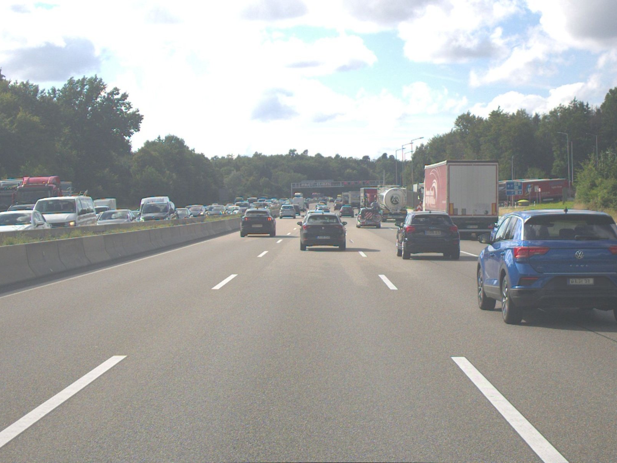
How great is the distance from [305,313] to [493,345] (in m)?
5.16

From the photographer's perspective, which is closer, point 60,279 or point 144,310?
point 144,310

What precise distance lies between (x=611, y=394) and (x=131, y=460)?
459 cm

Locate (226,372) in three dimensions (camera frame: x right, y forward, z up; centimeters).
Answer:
(-77, 1250, -133)

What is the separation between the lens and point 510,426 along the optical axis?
9257 mm

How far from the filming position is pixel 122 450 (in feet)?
27.7

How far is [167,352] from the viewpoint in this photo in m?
14.3

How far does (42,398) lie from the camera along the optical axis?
10795 mm

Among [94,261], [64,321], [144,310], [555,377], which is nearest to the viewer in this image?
[555,377]

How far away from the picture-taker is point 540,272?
53.0 feet

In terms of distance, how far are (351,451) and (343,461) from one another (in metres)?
0.25

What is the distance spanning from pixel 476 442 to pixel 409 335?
25.3 ft

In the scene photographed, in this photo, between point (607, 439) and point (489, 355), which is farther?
point (489, 355)

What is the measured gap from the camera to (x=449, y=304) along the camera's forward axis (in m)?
21.5

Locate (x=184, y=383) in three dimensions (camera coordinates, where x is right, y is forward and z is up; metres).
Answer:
(-1.10, 11.75, -1.34)

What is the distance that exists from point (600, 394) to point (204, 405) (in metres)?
3.32

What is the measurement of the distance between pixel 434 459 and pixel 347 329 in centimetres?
885

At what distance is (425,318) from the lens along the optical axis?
1893 cm

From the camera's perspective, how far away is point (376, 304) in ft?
71.0

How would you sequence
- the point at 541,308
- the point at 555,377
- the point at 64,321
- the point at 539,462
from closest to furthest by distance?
the point at 539,462
the point at 555,377
the point at 541,308
the point at 64,321

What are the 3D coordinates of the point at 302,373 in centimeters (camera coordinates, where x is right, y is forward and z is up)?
(-5, 1230, -131)

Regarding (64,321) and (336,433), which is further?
(64,321)

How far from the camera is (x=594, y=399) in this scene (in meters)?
10.8
